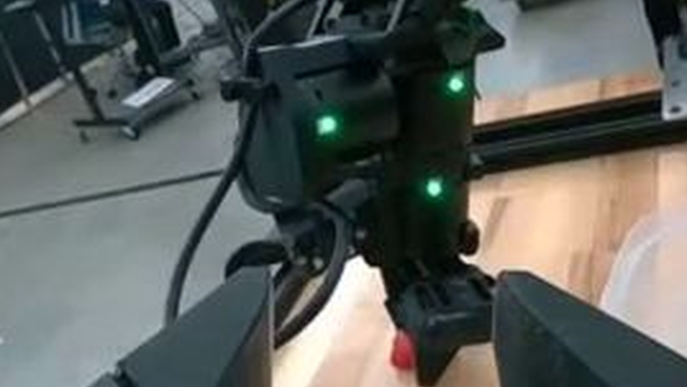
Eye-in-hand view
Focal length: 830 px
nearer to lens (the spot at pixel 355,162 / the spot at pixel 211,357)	the spot at pixel 211,357
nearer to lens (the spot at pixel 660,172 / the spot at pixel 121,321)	the spot at pixel 660,172
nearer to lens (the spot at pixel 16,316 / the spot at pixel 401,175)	the spot at pixel 401,175
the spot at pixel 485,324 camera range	47.3 centimetres
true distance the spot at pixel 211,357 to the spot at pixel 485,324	41.0 centimetres
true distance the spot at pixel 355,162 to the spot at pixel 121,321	253.7 centimetres
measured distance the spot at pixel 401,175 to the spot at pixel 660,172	42.1 centimetres
